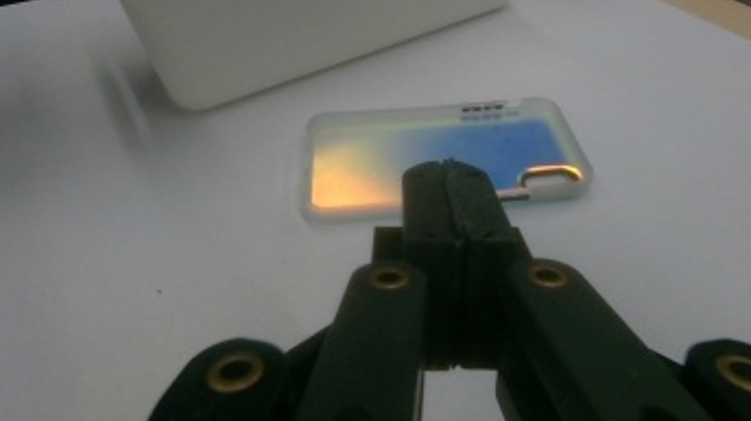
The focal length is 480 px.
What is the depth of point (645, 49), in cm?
32.5
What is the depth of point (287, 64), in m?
0.28
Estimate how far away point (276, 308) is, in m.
0.20
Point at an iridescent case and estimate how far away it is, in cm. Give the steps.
Pixel: (503, 136)
Edges: (306, 167), (580, 148)
Size in pixels = sqrt((580 - 306)**2 + (167 - 148)**2) = 275 px
True size ~ 14.9 cm
Distance from the camera = focal length * true size / size in pixels = 480 * 14.9 / 275 = 26.0 cm
